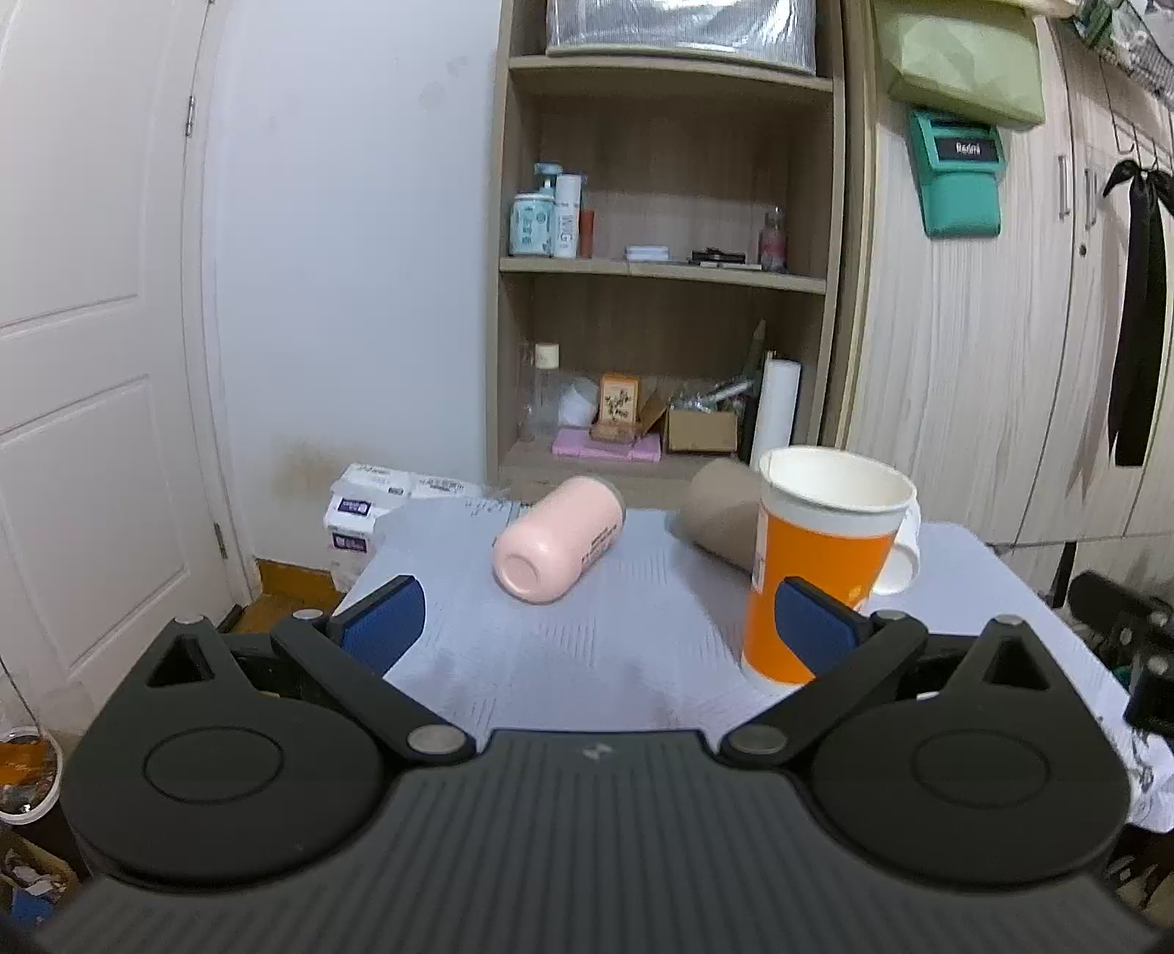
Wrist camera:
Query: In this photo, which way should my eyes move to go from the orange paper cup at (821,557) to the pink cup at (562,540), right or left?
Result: Left.
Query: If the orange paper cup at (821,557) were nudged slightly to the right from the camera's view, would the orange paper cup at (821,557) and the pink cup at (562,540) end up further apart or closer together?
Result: Further apart.
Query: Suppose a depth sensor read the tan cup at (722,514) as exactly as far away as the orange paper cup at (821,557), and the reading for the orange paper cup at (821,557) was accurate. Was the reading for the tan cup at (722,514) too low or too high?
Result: Too low.
